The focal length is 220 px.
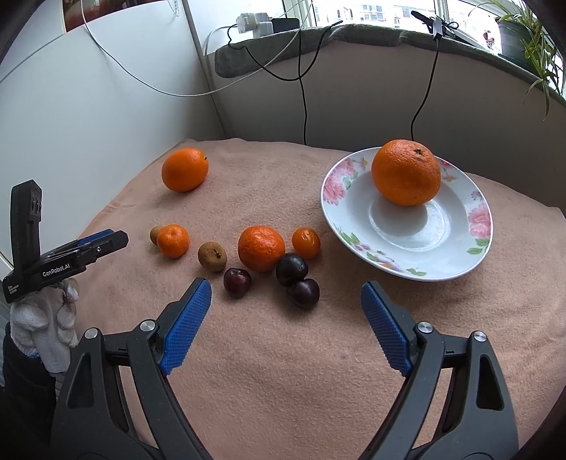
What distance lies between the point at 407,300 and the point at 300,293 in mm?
86

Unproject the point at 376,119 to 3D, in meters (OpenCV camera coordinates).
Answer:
(0.176, -0.199, 0.355)

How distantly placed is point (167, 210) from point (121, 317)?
165mm

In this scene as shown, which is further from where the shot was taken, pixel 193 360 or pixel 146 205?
pixel 146 205

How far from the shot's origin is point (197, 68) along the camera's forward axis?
1.372 ft

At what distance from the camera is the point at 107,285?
0.204 meters

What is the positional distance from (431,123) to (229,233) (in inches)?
15.40

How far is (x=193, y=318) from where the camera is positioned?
0.086 meters

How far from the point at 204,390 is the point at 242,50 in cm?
55.9

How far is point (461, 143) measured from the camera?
29.4 cm

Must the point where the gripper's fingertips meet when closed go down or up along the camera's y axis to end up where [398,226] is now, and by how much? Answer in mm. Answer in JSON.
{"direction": "up", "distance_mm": 33}

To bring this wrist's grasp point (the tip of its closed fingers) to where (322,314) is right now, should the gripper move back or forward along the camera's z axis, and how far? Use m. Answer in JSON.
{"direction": "forward", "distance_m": 0.024}

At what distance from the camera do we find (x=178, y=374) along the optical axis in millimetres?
129

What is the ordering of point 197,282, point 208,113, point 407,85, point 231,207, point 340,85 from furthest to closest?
point 208,113 > point 340,85 > point 407,85 > point 231,207 > point 197,282

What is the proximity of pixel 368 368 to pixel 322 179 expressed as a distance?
211mm

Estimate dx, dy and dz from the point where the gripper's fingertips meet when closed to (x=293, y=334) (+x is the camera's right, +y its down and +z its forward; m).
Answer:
(0.006, 0.044, 0.015)

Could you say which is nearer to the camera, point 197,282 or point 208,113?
point 197,282

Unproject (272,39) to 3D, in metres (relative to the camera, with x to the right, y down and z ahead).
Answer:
(-0.023, -0.369, 0.321)

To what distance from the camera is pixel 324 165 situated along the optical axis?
0.917 feet

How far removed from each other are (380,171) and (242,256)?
14.7 cm

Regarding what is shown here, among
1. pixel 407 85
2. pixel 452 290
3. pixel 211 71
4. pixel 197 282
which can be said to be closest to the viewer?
pixel 197 282

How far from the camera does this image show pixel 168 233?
209 mm

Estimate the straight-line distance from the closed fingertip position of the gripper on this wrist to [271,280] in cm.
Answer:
5.5

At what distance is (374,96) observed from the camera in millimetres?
326

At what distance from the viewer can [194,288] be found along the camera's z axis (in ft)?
0.316

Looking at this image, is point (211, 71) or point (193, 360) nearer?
point (193, 360)

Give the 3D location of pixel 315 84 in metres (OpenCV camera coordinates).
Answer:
(0.060, -0.272, 0.359)
